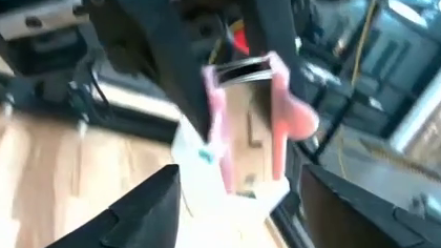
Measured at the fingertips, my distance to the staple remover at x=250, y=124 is 0.9 in.
